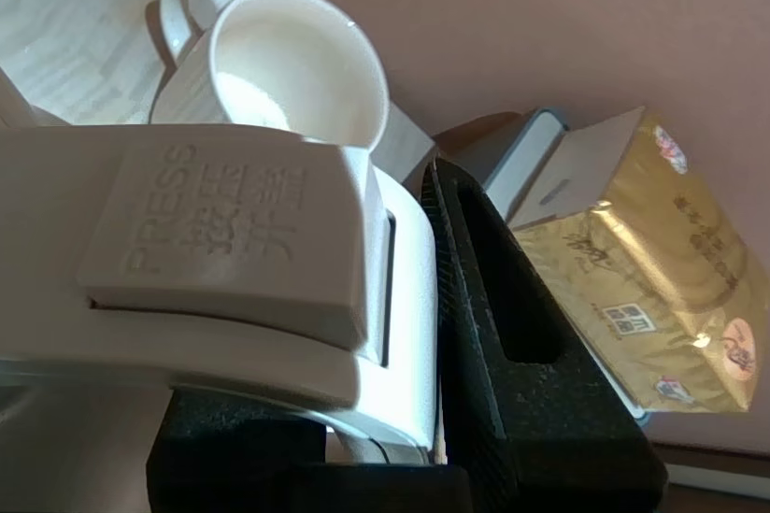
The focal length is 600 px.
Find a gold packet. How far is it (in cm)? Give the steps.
Position in the image: (657, 269)
Edge pixels: (562, 141), (746, 411)
Span in the image = sqrt((746 - 562)^2 + (411 - 141)^2) = 327 px
Real span: about 16.6 cm
Distance = focal length * real span / span in the image = 600 * 16.6 / 327 = 30.5 cm
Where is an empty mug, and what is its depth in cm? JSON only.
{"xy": [282, 74], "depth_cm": 31.8}
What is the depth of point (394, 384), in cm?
6.9
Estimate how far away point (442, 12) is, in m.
0.363
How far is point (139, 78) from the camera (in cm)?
32.9
